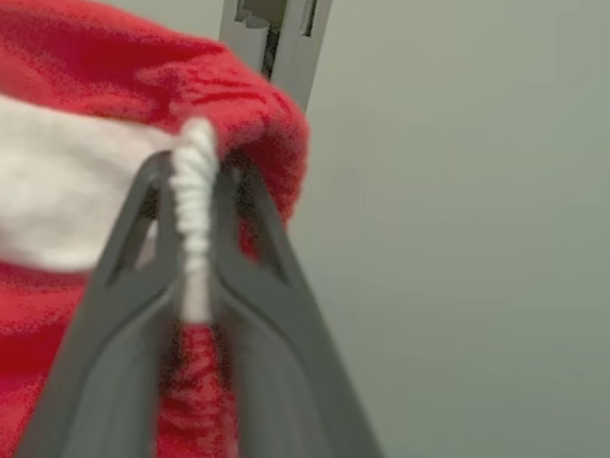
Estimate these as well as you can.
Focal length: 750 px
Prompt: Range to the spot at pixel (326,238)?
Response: 64.3 cm

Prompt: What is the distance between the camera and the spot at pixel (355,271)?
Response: 65.9 cm

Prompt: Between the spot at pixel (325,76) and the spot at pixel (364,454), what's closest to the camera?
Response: the spot at pixel (364,454)

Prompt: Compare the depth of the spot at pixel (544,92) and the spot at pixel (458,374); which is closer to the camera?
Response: the spot at pixel (544,92)

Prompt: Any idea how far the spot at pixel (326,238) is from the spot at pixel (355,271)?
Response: 4.0 cm

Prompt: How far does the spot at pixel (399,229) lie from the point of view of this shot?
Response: 63.1 cm

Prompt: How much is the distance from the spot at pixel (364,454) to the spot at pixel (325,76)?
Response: 52.0 cm

